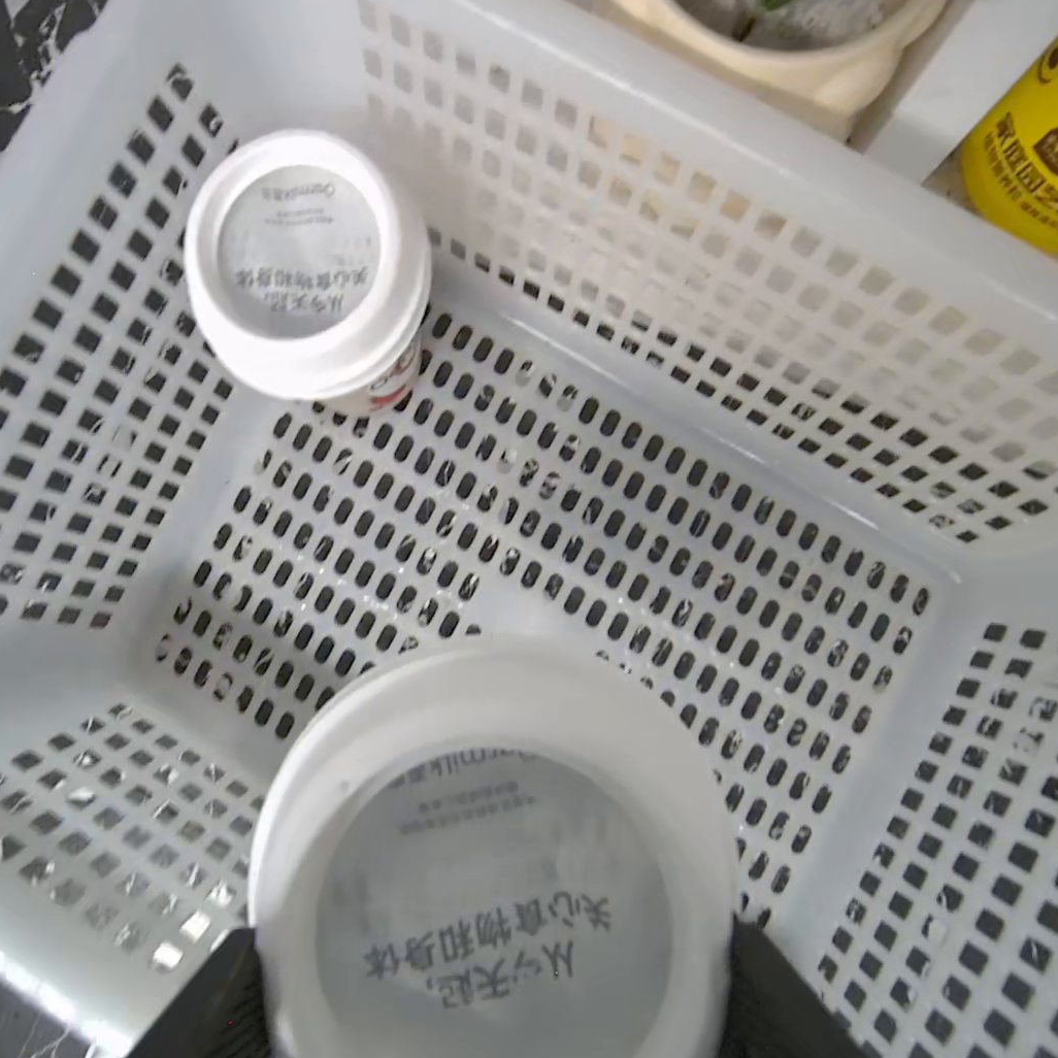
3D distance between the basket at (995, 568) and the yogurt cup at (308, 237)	25cm
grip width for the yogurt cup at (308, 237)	7cm
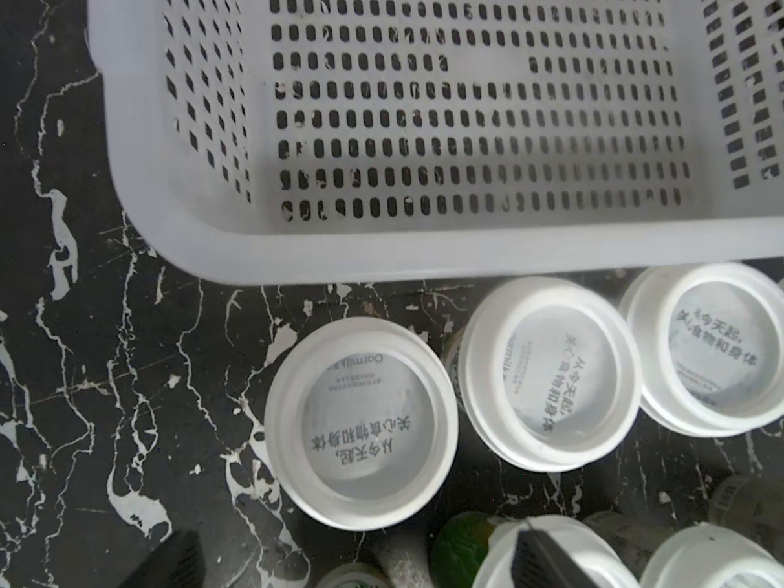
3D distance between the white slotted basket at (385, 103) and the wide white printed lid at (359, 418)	17cm
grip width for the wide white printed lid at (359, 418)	7cm
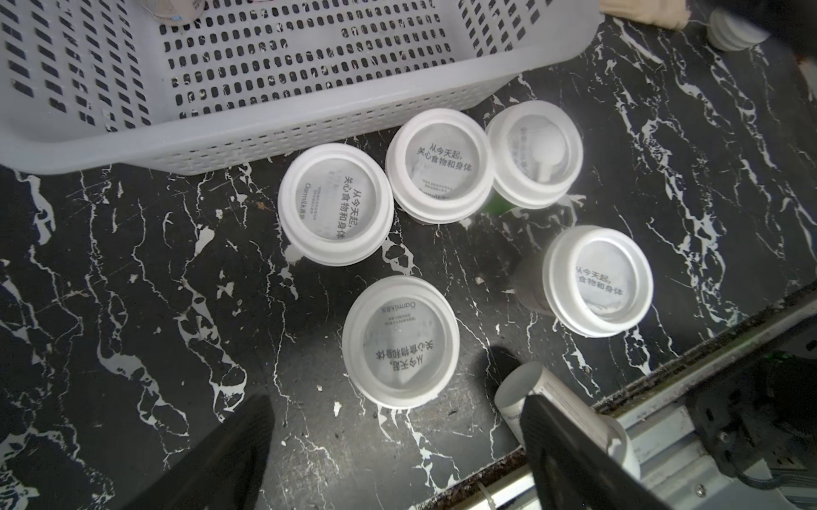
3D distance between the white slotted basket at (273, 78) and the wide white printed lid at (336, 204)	15cm
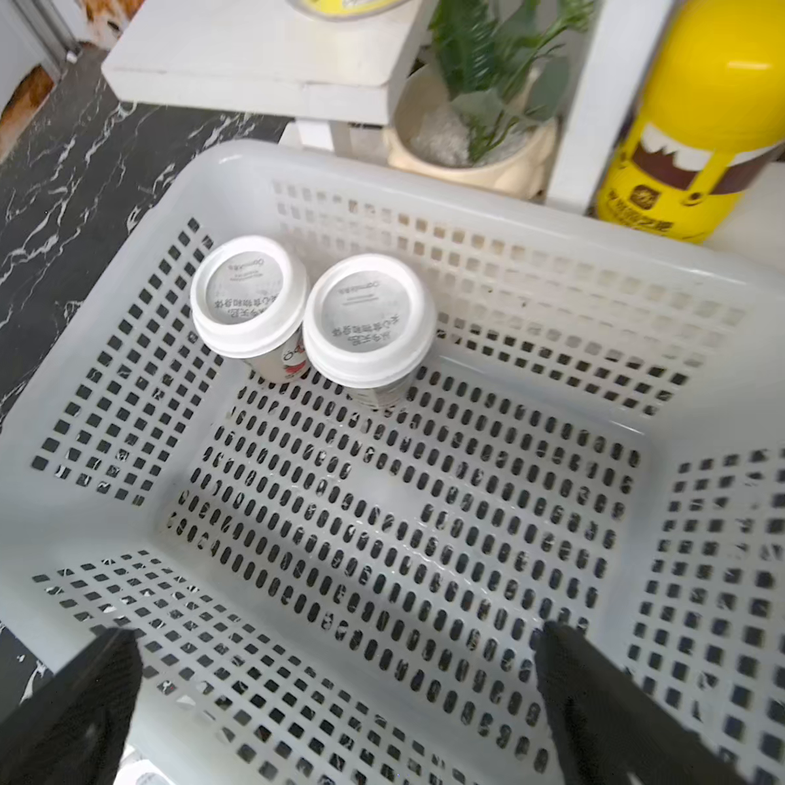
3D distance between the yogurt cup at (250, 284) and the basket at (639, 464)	25cm
